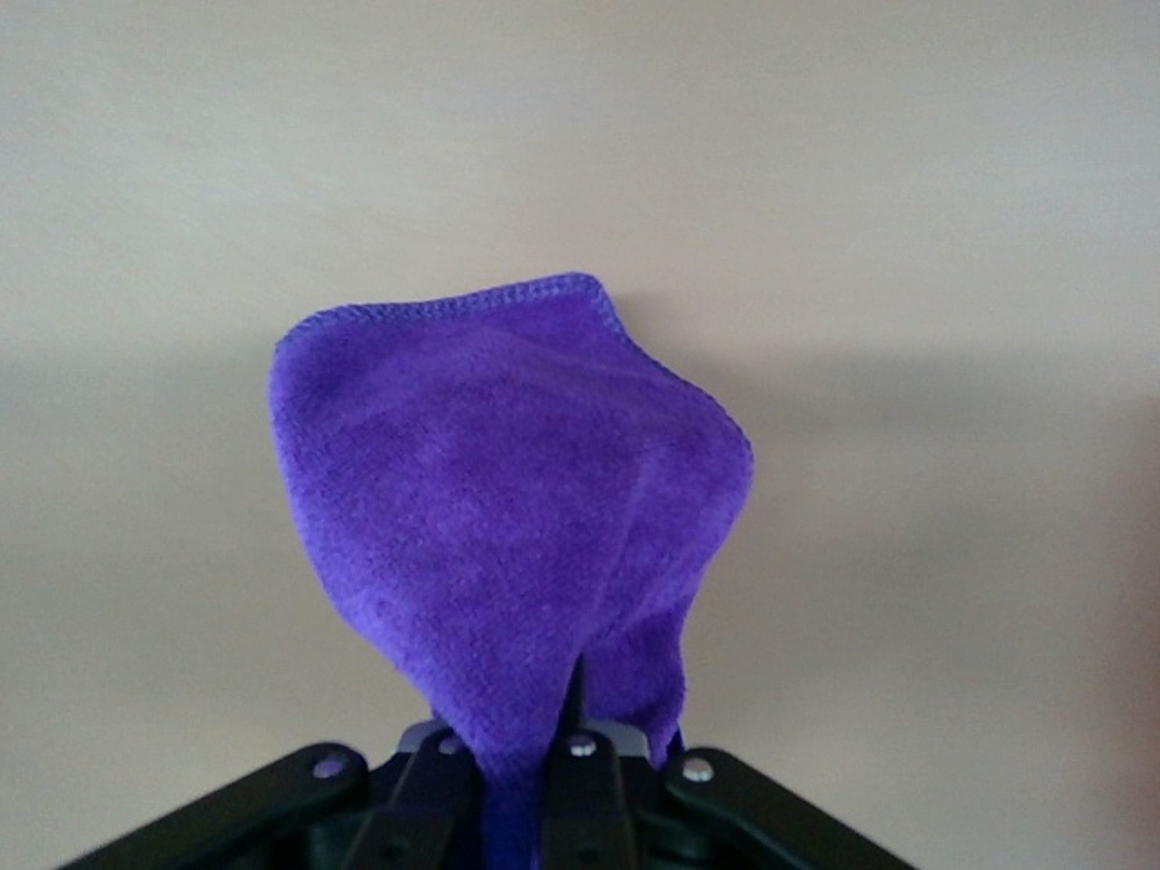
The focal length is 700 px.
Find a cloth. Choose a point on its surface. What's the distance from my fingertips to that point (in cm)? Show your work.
Where the fingertips would meet: at (538, 693), depth ≈ 16.4 cm
Cloth: at (517, 497), depth ≈ 16.3 cm
Forward = object depth - fingertip depth = 16.3 - 16.4 = -0.1 cm
Right of the fingertips ≈ -0.5 cm
Down from the fingertips ≈ -4.6 cm
Distance = √(forward² + right² + down²) = √((-0.1)² + (-0.5)² + (-4.6)²) = 4.6 cm
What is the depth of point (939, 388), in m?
0.25
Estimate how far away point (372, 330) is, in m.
0.20
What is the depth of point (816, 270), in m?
0.24
